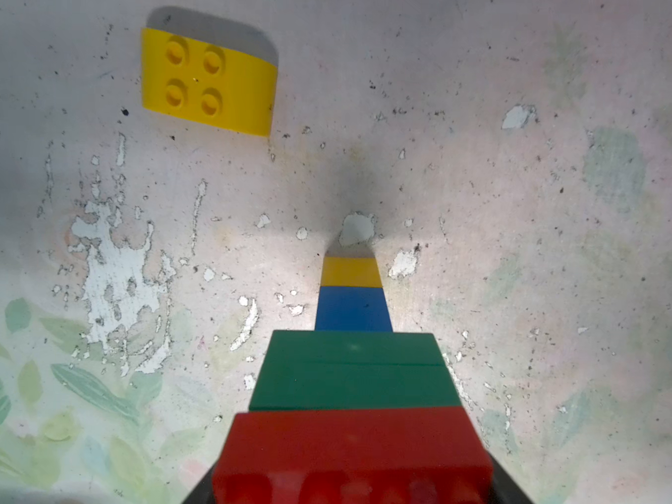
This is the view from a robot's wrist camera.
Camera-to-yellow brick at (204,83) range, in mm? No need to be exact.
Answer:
approximately 155 mm
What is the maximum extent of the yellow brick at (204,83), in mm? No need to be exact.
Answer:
approximately 62 mm
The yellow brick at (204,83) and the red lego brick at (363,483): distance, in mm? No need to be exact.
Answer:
approximately 165 mm
